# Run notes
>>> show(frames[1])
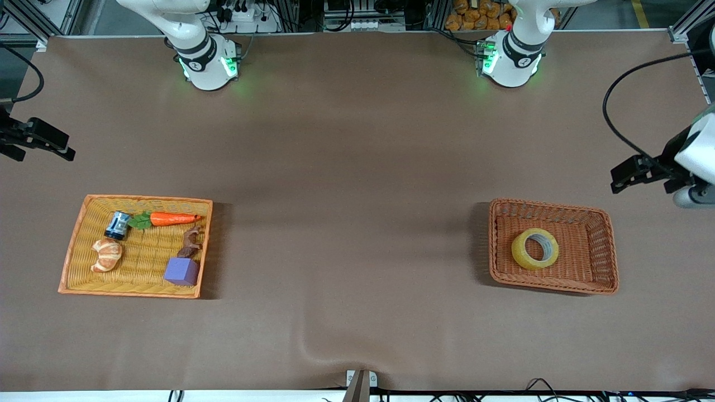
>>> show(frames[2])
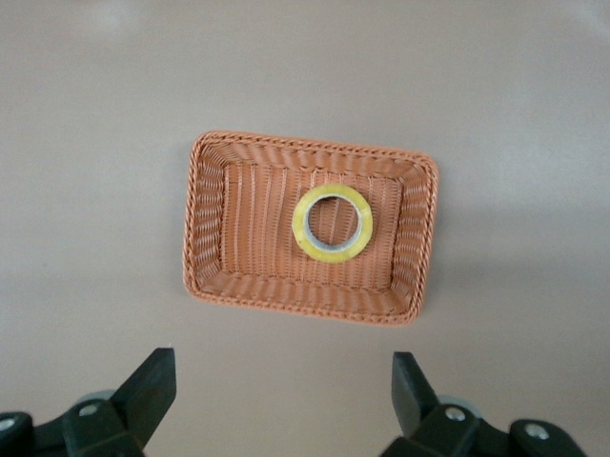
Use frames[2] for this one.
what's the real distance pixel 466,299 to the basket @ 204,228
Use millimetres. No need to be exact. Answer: 415
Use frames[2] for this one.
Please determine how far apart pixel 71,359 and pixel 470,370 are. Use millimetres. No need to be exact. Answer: 657
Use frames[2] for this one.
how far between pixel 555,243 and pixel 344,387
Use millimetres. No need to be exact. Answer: 395
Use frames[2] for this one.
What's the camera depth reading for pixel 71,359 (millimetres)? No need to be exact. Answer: 618
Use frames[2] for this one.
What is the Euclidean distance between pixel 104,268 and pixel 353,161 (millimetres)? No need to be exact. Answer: 435
